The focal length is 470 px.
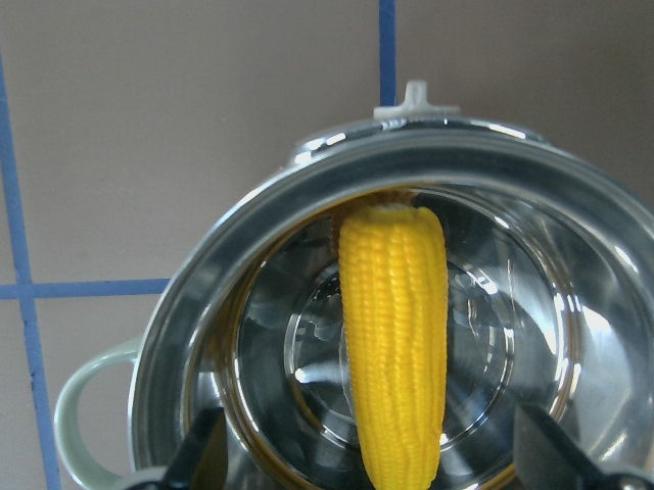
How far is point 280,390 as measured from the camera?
0.878 ft

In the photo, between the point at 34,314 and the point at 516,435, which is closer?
the point at 516,435

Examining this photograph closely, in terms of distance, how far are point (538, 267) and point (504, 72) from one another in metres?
0.124

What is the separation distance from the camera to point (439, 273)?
0.215 m

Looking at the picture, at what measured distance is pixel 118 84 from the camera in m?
0.288

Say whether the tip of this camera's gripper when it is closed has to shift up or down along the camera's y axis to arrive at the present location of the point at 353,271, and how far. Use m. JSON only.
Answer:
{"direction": "up", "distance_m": 0.046}

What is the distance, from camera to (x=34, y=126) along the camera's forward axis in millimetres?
291

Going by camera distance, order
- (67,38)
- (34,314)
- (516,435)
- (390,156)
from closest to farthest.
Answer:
(516,435) < (390,156) < (67,38) < (34,314)

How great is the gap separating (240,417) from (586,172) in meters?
0.194

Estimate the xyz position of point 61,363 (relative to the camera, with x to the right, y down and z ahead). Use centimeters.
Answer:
(-18.1, 8.0, 31.6)

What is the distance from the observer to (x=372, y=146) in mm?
166

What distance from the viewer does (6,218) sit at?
300 mm

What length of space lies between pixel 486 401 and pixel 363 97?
0.200m

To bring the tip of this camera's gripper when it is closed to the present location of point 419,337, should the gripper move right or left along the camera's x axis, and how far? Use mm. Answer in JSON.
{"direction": "right", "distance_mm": 28}

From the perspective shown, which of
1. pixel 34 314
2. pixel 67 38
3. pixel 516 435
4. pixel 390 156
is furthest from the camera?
pixel 34 314

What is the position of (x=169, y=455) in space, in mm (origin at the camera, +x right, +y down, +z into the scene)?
(-63, 83, 184)

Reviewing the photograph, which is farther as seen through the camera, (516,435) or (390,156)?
(390,156)

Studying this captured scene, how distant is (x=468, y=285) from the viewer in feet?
0.910

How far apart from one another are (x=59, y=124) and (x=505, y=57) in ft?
0.907

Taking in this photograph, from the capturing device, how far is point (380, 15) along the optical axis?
28.3cm

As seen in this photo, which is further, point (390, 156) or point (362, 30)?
point (362, 30)

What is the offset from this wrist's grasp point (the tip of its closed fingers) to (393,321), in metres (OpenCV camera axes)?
(0.016, -0.024, 0.054)

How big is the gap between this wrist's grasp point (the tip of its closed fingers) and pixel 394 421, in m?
0.070

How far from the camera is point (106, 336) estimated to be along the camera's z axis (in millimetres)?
313

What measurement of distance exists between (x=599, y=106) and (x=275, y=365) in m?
0.252

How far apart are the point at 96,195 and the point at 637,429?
0.322 metres

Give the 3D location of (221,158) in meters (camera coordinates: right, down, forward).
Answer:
(-0.069, -0.053, 0.295)
